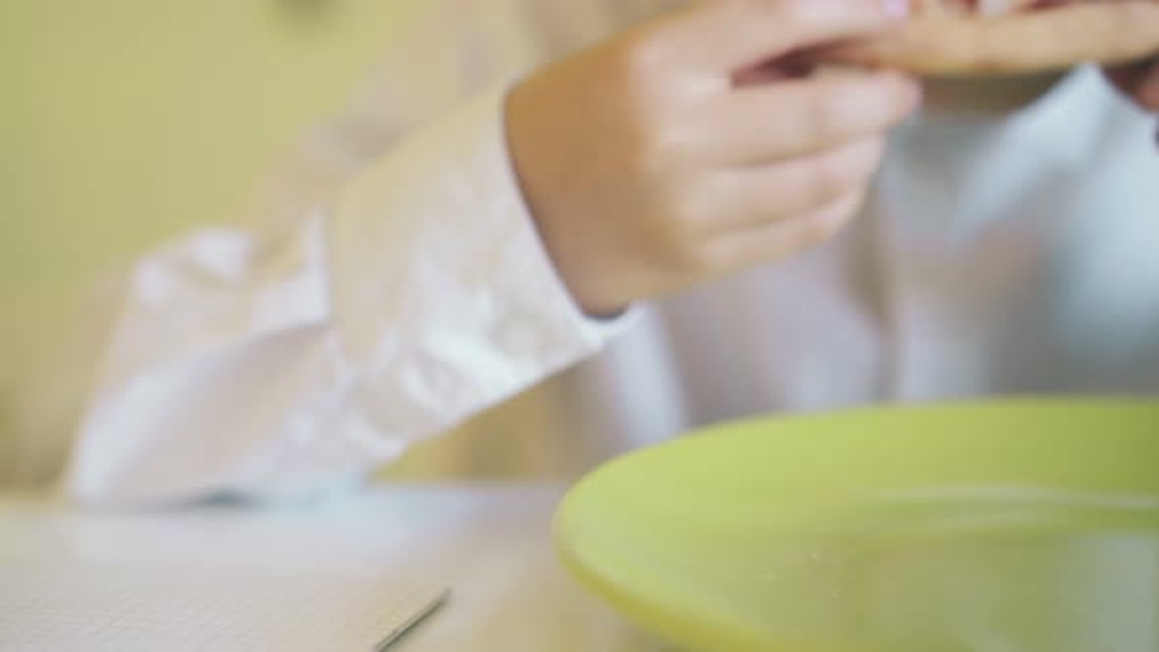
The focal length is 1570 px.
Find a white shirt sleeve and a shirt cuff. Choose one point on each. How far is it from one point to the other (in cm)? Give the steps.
White shirt sleeve: at (332, 330), depth ≈ 46.2 cm
Shirt cuff: at (448, 277), depth ≈ 44.8 cm
Gap across the image ≈ 3.8 cm
Depth gap = 46.2 − 44.8 = 1.4 cm
Total distance = √(gap across the image² + depth gap²) = √(3.8² + 1.4²) = 4.0 cm
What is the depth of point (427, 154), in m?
0.459
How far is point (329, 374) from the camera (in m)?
0.461
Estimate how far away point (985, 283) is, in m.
0.546
